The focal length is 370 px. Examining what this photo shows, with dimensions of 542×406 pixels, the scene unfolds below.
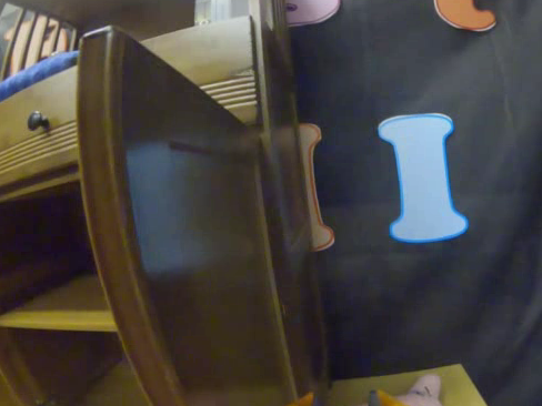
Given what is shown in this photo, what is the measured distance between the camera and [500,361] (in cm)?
65.9

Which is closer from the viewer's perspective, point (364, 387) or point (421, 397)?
point (421, 397)

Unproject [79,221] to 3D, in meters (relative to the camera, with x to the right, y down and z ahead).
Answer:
(-0.459, 0.031, 0.756)

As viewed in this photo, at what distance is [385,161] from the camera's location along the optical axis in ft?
2.253

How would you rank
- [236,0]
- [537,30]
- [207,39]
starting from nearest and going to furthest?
[207,39] < [236,0] < [537,30]

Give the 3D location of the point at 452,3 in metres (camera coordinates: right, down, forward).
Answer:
(0.392, -0.571, 0.647)

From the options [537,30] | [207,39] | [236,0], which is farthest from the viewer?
[537,30]

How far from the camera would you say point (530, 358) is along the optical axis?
64.5 centimetres

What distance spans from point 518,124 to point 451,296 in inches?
18.62

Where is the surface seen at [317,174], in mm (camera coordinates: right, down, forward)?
(90, -65, 700)

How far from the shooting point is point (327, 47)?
692 millimetres

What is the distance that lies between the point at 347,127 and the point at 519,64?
46.1cm

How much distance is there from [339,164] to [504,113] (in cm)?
40.2

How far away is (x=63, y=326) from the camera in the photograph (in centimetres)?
48.8

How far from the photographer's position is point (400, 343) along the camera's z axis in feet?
2.288

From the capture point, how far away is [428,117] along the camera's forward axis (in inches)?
26.43

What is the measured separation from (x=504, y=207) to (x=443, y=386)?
46.3 cm

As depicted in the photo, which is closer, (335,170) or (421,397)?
(421,397)

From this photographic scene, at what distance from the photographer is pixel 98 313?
522 mm

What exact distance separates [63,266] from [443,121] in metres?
0.902

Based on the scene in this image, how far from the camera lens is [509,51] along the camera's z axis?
0.628 metres

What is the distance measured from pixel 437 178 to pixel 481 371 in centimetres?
56.2

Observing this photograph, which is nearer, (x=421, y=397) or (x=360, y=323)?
(x=421, y=397)
